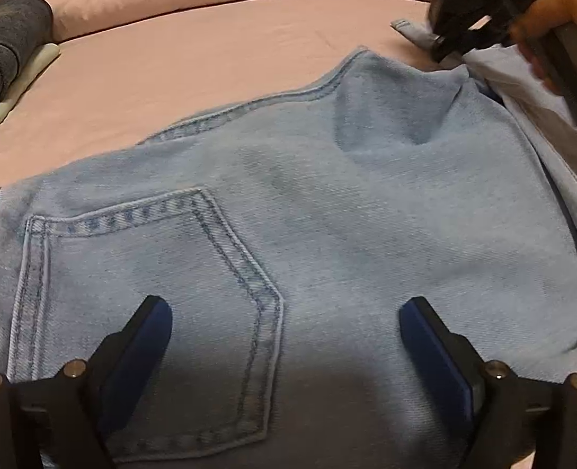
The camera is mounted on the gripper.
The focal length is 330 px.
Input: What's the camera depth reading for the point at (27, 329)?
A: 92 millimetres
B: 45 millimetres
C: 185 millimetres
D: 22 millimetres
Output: A
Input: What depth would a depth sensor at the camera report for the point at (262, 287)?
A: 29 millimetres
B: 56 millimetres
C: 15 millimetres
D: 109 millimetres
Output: D
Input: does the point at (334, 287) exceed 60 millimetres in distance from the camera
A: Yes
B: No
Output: A
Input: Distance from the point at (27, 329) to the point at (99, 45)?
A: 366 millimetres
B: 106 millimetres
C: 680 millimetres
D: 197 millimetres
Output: A
